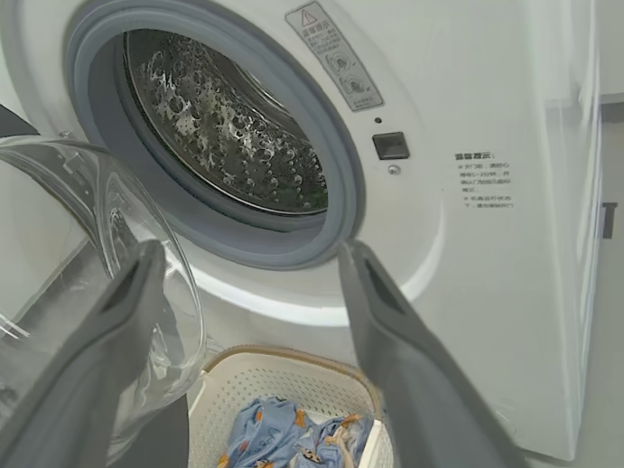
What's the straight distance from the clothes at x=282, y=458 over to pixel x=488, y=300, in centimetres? 38.8
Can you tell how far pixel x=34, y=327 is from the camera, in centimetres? 26.3
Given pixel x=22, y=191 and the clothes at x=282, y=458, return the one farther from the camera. clothes at x=282, y=458
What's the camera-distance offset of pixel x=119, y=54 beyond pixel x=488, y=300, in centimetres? 8.8
